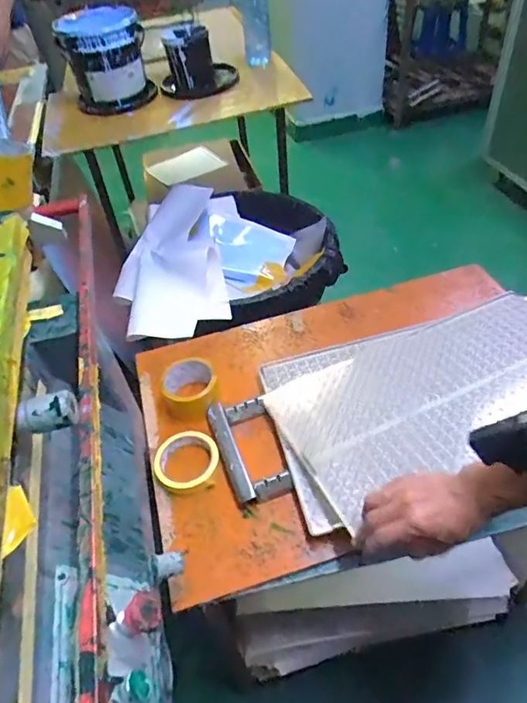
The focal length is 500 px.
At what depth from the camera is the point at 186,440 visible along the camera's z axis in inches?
30.49

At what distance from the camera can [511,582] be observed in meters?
1.084

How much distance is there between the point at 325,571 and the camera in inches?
25.52

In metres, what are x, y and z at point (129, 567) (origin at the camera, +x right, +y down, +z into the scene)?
(-0.147, 0.237, 0.548)

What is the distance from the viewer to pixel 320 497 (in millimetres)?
666

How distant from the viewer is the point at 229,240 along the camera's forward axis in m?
1.419

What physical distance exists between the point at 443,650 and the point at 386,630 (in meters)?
0.122

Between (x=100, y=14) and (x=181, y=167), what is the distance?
2.867 feet

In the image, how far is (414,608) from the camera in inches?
40.47

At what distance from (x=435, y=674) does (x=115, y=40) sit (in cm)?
160.8

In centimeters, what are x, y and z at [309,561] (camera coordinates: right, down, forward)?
(6.0, 27.5, 65.5)

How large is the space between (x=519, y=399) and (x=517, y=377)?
0.041 metres

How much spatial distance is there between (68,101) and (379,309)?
1.016 meters

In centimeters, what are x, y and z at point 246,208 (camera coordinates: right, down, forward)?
(-4.8, -41.8, 145.7)

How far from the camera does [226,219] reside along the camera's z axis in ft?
4.569

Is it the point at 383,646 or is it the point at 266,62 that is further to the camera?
the point at 266,62

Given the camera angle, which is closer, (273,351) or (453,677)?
(273,351)

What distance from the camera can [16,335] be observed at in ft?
1.465

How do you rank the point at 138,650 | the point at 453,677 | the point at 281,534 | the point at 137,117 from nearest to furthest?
1. the point at 138,650
2. the point at 281,534
3. the point at 453,677
4. the point at 137,117

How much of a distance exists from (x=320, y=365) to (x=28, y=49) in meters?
1.912

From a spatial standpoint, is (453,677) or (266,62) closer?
(453,677)

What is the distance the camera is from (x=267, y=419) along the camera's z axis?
0.792 metres

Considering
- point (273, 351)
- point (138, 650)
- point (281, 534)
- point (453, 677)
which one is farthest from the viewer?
point (453, 677)
